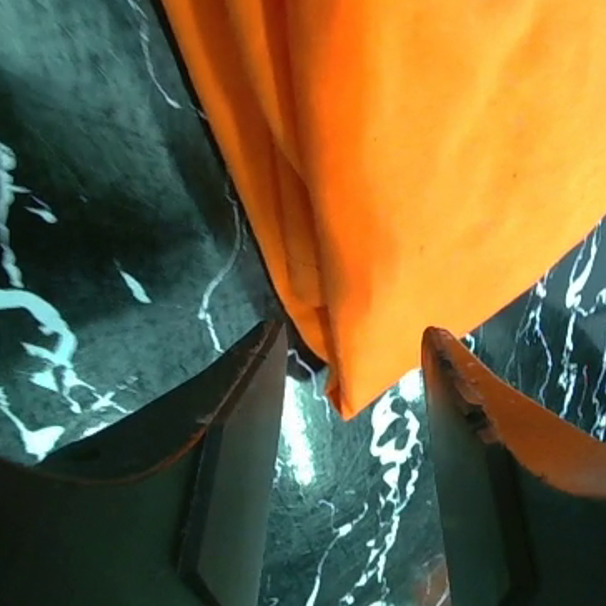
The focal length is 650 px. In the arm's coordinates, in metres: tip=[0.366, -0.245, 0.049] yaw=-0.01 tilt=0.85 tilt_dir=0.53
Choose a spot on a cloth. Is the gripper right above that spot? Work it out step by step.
Cloth: at (447, 50)
Where the gripper would land: (266, 288)
Gap right in the image ≈ 0.034 m
Gap up in the image ≈ 0.059 m
Image right, in the arm's axes = (cos(yaw), sin(yaw)) = (cos(-0.01), sin(-0.01)) = (1.000, -0.010)
Image up, in the arm's axes = (-sin(yaw), cos(yaw)) = (0.010, 1.000)
Move = gap right × image right + gap up × image up = 0.034 × (1.000, -0.010) + 0.059 × (0.010, 1.000) = (0.035, 0.059) m
Goal = tip + move = (0.366, -0.245) + (0.035, 0.059) = (0.401, -0.186) m
Length of the move = √(0.035² + 0.059²) = 0.069 m
Lined up (within 0.02 m)? 0.069 ≥ 0.02, so no
